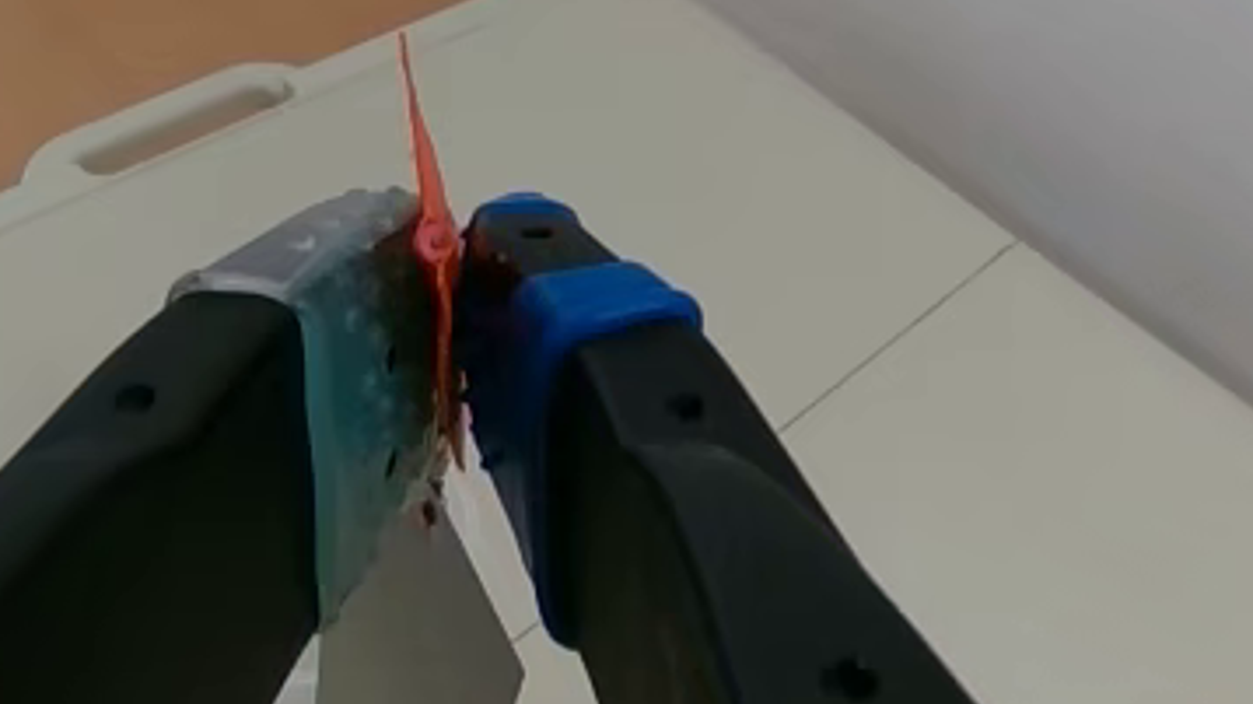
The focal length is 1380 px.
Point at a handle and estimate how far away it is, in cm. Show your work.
Location: (162, 124)
Opposite edges: (22, 182), (294, 70)
Size in pixels = √((294 − 22)² + (182 − 70)²) = 294 px
Physical size ≈ 13.1 cm
Depth = focal length × physical size / size in pixels = 1380 × 13.1 / 294 = 61.5 cm
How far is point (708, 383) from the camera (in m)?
0.10
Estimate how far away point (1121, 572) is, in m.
0.51
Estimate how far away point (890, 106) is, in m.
0.82
